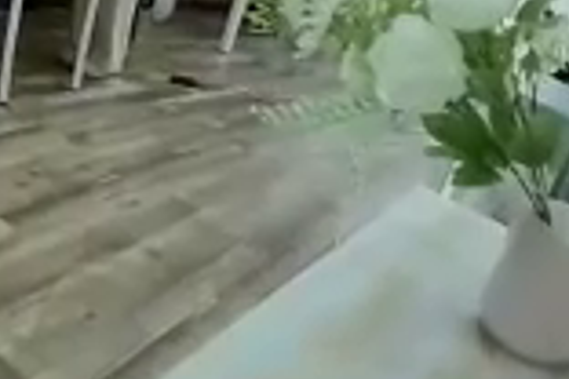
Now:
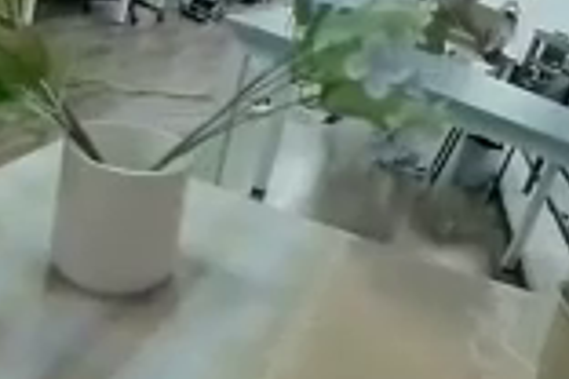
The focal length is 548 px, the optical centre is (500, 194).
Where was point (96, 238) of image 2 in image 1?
[550, 313]
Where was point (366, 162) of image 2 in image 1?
hidden
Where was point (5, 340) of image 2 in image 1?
out of view
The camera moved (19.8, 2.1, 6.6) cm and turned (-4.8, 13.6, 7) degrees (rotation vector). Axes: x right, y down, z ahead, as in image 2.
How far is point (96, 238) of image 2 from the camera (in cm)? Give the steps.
Same point in image 1: (550, 313)
Lens distortion: too large to triangulate
Depth ~ 28.7 cm
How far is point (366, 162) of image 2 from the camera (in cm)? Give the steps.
Same point in image 1: hidden, so can't triangulate
Depth ~ 287.2 cm
